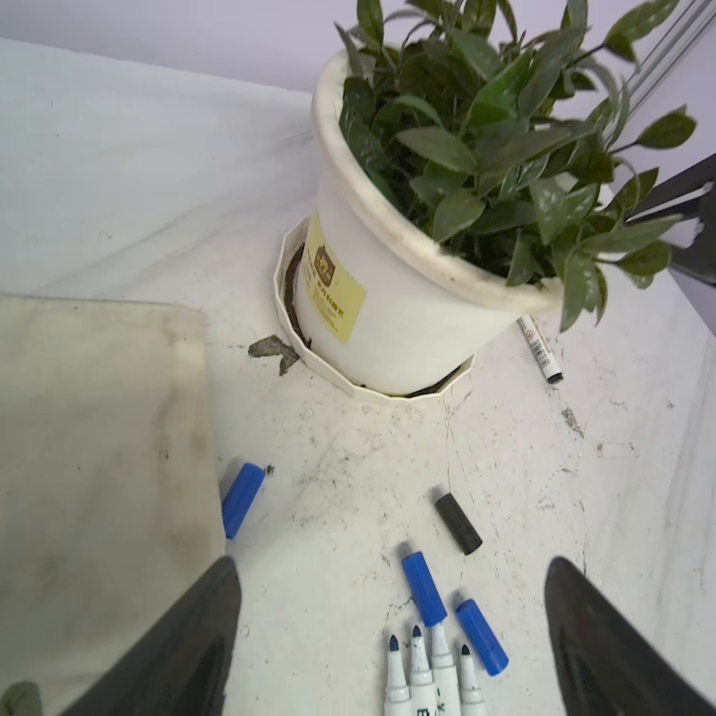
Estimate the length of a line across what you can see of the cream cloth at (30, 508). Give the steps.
Physical size ≈ 16.6 cm
Endpoints: (30, 297), (30, 681)
Apparent size = 681 - 297 = 384 px
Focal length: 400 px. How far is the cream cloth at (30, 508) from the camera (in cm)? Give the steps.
Distance from the camera = focal length × physical size / apparent size = 400 × 16.6 / 384 = 17.3 cm
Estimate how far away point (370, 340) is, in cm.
22.5
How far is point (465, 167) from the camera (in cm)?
13.1
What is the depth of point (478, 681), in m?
0.223
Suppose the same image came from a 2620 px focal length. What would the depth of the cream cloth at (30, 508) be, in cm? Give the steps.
Distance from the camera = focal length × physical size / apparent size = 2620 × 16.6 / 384 = 113.3 cm
